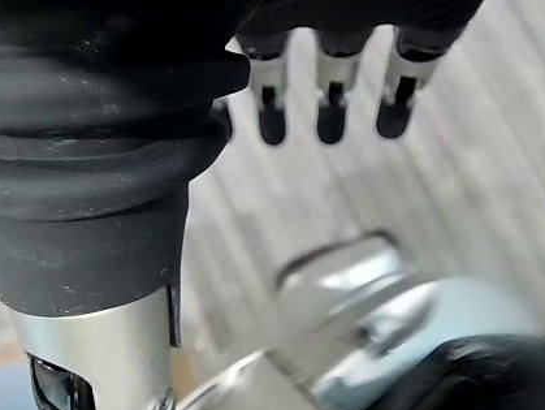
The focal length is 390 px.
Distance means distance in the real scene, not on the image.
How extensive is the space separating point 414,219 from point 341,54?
17.79 inches

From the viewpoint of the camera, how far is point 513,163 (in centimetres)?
54.3

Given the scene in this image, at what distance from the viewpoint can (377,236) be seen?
1.826 ft

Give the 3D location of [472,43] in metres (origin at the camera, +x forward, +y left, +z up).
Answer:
(0.563, -0.289, 0.232)

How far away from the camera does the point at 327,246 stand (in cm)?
56.5

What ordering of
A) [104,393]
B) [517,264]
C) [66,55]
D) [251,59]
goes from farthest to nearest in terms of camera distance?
[517,264]
[251,59]
[104,393]
[66,55]

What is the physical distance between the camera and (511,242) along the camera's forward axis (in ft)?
1.752

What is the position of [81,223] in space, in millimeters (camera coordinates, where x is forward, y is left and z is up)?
(62, 30, -3)

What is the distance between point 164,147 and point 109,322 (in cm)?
3.4

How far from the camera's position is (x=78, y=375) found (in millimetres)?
74

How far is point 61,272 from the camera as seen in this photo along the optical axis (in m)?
0.065

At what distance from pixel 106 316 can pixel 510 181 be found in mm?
594

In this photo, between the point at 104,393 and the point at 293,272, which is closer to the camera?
the point at 104,393

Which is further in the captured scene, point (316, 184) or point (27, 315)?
point (316, 184)

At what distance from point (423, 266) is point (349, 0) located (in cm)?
51.3

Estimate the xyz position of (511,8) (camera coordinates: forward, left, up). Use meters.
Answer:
(0.562, -0.345, 0.283)

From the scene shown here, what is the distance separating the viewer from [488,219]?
54.0 cm

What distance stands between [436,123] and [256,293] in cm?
35.6

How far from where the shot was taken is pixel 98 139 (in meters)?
0.057

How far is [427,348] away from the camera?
0.786ft

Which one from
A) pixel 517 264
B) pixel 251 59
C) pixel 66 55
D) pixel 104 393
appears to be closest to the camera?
pixel 66 55

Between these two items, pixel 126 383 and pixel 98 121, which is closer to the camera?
pixel 98 121

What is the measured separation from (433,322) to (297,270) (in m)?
0.324
